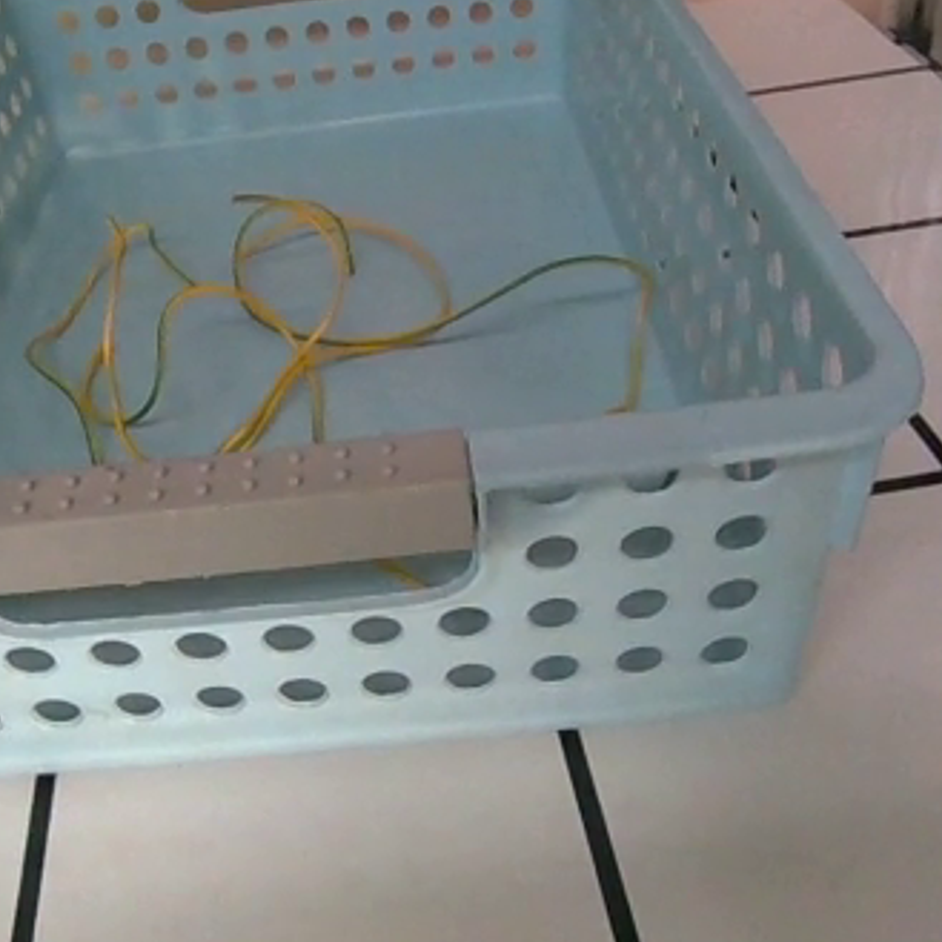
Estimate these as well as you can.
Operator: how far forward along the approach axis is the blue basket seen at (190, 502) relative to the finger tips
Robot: 5.8 cm ahead.
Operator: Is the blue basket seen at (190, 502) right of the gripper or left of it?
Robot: Going by the photo, left.
